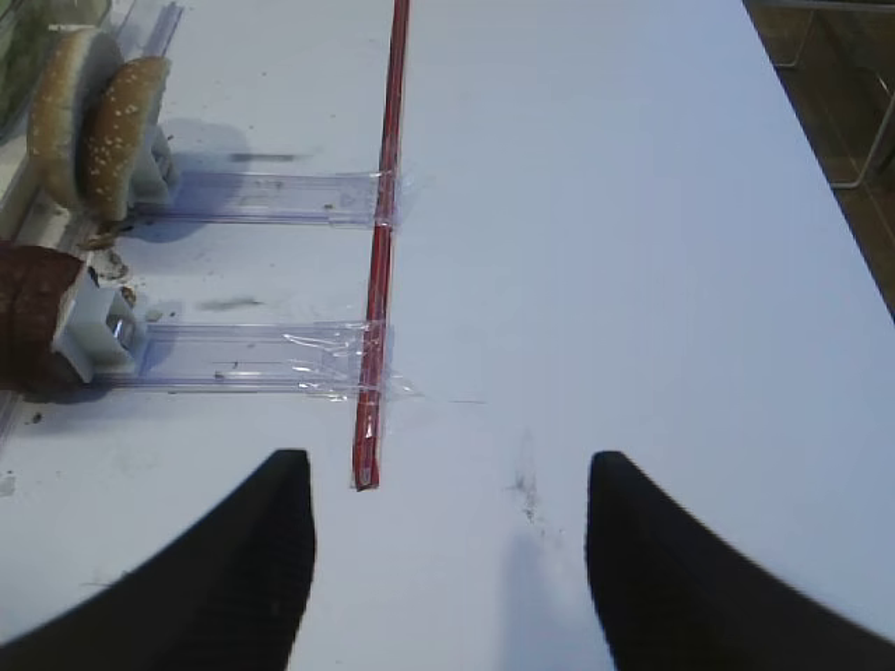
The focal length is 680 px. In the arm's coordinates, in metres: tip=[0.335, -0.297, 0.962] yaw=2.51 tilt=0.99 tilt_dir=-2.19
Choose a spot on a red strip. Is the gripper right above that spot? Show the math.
Red strip: pixel (381, 252)
Spot straight below the gripper: (452, 652)
Error right in the image ≈ -0.037 m
Error up in the image ≈ 0.186 m
Image right, in the arm's axes = (cos(yaw), sin(yaw)) = (cos(2.51), sin(2.51)) = (-0.807, 0.590)
Image up, in the arm's axes = (-sin(yaw), cos(yaw)) = (-0.590, -0.807)
Move = error right × image right + error up × image up = -0.037 × (-0.807, 0.590) + 0.186 × (-0.590, -0.807) = (-0.080, -0.172) m
New position = tip + move = (0.335, -0.297) + (-0.080, -0.172) = (0.255, -0.469) m
Length of the move = √((-0.080)² + (-0.172)²) = 0.190 m
Lined up (within 0.02 m)? 0.190 ≥ 0.02, so no
